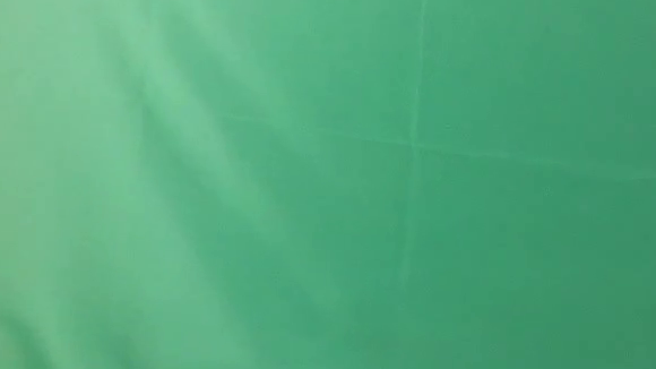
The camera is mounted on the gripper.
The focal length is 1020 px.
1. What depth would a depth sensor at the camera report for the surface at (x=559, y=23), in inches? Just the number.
28.2
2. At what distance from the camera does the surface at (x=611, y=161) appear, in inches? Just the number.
27.5
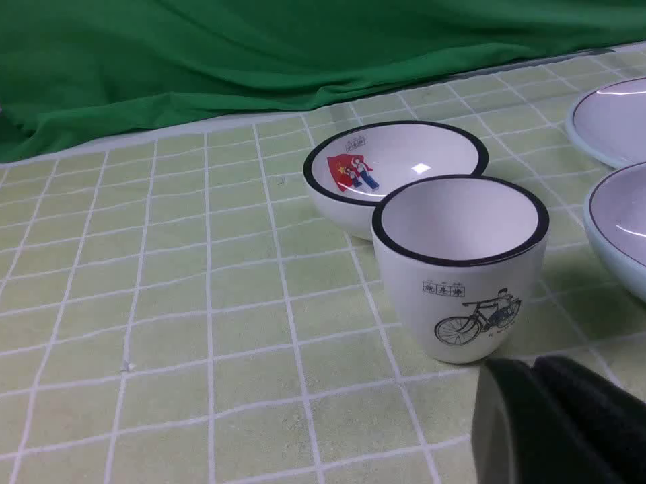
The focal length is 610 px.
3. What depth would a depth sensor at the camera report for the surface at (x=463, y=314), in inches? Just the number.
10.6
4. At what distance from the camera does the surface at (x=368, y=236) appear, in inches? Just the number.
14.6
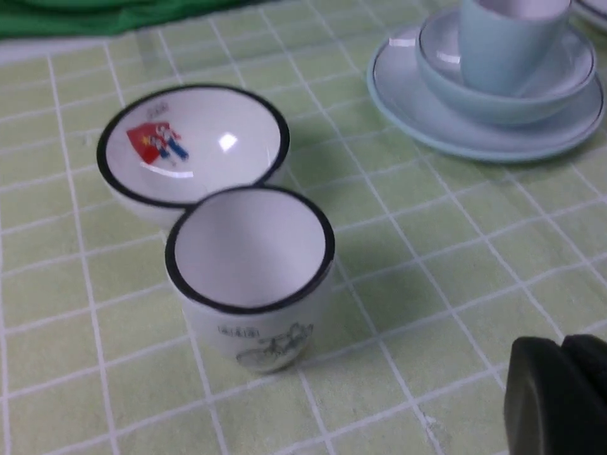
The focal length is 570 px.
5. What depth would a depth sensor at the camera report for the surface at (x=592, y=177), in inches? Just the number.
15.0
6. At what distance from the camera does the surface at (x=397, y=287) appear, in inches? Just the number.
12.9
